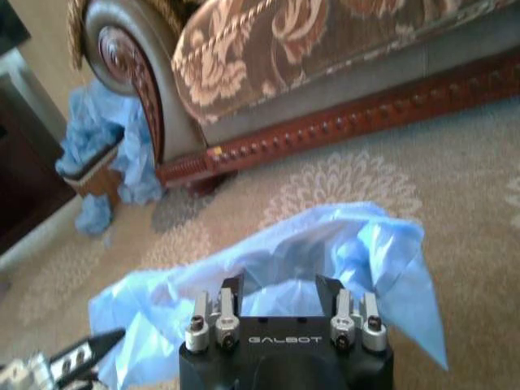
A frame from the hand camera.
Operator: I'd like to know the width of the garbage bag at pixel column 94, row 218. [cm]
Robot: 14.0 cm
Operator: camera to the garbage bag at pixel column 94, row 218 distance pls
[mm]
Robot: 1225 mm
